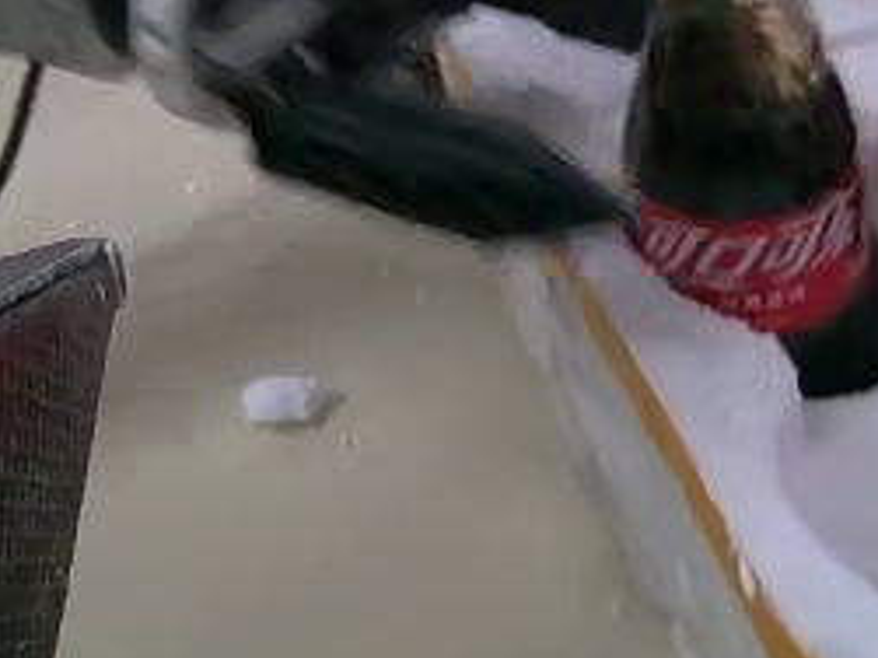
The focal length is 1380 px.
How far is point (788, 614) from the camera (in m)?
0.227
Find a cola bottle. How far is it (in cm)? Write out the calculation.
Pixel: (753, 222)
Endpoints: (628, 151), (844, 91)
Size in the image = √((844 - 628)² + (151 - 91)²) = 224 px
True size ≈ 4.5 cm
Distance from the camera = focal length · true size / size in the image = 1380 · 4.5 / 224 = 27.7 cm
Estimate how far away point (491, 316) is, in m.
0.418
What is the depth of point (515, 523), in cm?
36.1
